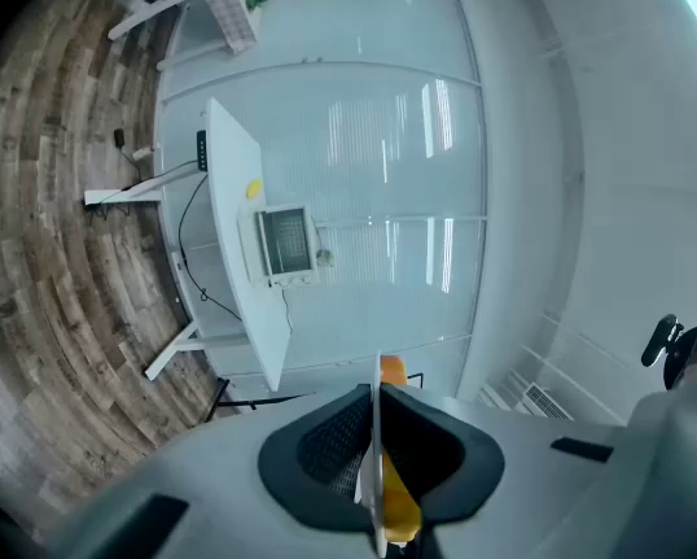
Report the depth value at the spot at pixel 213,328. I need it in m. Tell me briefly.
I'd say 1.35 metres.

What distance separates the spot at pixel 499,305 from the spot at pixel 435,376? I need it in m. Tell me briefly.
Approximately 1.01 metres.

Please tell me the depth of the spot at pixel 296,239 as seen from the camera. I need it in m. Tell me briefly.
1.22 metres from the camera.

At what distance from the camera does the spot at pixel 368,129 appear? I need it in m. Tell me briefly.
I'd say 1.08 metres.

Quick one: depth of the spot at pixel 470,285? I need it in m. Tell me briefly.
1.53 metres or so.

